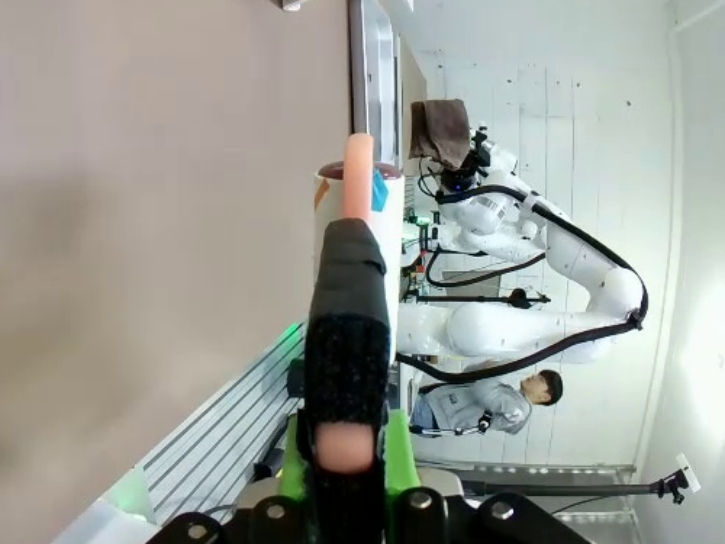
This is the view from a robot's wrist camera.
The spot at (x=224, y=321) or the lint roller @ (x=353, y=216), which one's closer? The lint roller @ (x=353, y=216).
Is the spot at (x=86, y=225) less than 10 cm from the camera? No.
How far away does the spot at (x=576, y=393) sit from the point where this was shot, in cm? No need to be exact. 426 cm.
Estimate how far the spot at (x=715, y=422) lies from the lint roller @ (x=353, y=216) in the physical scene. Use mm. 3734 mm.
